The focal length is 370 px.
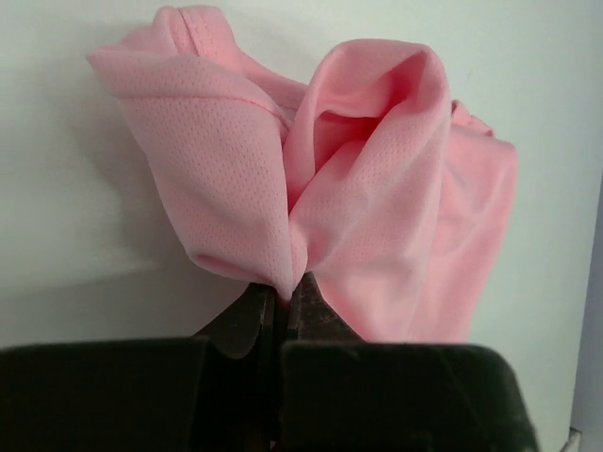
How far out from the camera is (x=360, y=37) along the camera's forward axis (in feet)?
0.60

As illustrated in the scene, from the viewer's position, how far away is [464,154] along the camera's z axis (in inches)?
7.22

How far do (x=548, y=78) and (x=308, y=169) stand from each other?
1.167ft

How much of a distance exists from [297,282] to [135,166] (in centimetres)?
6.7

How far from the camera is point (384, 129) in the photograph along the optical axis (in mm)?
122

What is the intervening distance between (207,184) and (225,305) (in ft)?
0.23

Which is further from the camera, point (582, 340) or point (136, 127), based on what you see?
point (582, 340)

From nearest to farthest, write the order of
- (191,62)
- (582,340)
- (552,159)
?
(191,62) → (552,159) → (582,340)

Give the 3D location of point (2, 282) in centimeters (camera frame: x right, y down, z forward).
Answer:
(-8.7, 1.5, 10.5)

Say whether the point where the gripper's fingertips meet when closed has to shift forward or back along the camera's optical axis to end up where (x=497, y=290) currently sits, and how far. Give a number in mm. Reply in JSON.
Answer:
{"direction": "forward", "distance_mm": 195}

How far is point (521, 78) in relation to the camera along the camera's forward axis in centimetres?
31.4

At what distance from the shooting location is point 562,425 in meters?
0.60

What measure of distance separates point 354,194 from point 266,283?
0.131 ft

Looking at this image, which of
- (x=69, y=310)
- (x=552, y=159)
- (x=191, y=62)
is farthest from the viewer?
(x=552, y=159)

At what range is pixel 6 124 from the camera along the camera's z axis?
10.1 centimetres

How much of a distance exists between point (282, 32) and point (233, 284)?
10.8 centimetres

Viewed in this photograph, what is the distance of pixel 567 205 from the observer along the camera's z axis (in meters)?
0.46

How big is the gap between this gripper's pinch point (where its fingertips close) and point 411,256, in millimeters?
50

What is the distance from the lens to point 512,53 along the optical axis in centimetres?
29.5

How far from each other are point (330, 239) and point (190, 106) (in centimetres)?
5.9

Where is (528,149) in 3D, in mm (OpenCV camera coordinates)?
(212, -78, 346)

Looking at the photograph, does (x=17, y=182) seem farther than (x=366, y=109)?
No

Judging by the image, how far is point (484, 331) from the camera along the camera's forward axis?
338 millimetres

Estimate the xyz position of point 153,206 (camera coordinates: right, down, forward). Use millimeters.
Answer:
(-53, -9, 130)

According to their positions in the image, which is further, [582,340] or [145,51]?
[582,340]

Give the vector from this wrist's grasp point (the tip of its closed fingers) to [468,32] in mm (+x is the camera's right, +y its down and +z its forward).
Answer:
(118, -151, 98)

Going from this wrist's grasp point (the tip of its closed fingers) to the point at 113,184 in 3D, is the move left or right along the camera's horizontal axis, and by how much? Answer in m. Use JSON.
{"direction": "left", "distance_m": 0.057}
